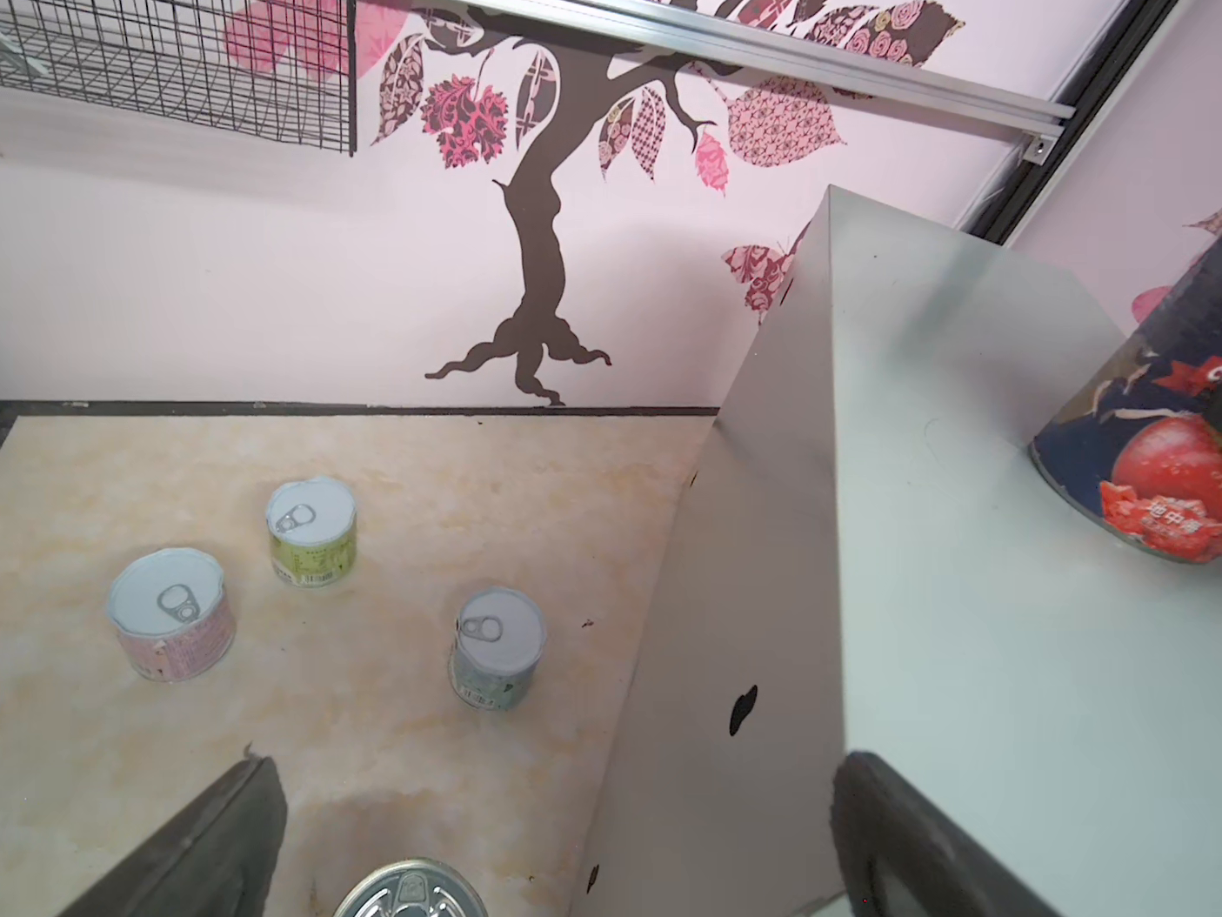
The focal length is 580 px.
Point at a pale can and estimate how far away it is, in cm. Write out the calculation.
Pixel: (497, 648)
Endpoints: (455, 642), (541, 656)
Size in the image = sqrt((541 - 455)**2 + (656 - 642)**2) = 87 px
Real size ~ 6.8 cm
Depth = focal length * real size / size in the image = 580 * 6.8 / 87 = 45.3 cm
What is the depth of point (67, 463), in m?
0.559
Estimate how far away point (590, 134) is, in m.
0.612
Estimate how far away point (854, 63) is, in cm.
60.2
